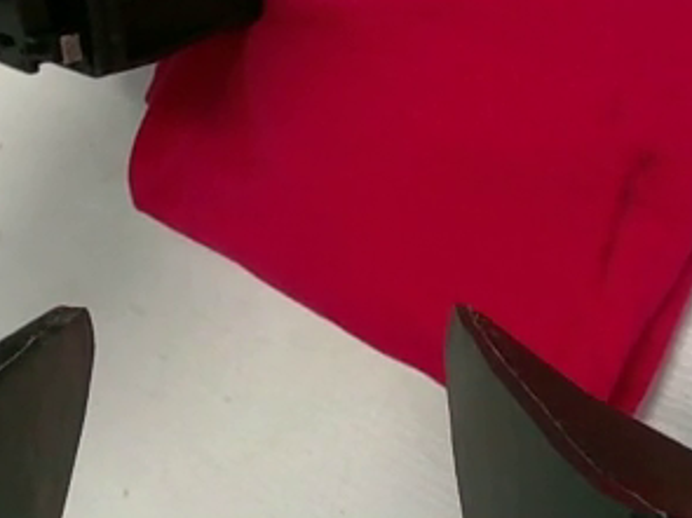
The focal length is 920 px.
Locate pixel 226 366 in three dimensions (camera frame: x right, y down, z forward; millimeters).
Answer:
(-48, 43, 364)

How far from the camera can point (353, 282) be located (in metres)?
0.315

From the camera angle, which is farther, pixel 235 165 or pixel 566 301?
pixel 235 165

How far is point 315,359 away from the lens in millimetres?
340

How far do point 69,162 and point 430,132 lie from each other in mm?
196

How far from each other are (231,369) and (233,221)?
0.197 feet

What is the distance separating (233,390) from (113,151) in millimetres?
122

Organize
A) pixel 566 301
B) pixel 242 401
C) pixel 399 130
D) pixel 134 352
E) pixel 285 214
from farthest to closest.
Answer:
pixel 134 352, pixel 242 401, pixel 285 214, pixel 399 130, pixel 566 301

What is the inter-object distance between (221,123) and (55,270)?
12.7 cm

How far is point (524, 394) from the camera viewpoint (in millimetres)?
106

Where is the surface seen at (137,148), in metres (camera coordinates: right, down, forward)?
(-0.086, -0.045, 0.371)

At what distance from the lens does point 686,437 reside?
0.269 metres

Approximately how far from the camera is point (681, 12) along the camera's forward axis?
25.7cm

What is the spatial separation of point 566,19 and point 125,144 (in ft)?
0.672

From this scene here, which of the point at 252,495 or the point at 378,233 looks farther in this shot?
the point at 252,495

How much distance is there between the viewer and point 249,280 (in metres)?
0.358

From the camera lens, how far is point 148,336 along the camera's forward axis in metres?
0.387

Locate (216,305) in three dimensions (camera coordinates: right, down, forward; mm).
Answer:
(-52, 19, 367)

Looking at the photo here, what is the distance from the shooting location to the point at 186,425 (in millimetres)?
374

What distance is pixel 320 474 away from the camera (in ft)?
1.110

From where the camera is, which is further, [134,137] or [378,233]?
[134,137]

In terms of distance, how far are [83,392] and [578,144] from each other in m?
0.178

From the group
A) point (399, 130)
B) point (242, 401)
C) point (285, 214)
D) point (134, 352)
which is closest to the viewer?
point (399, 130)
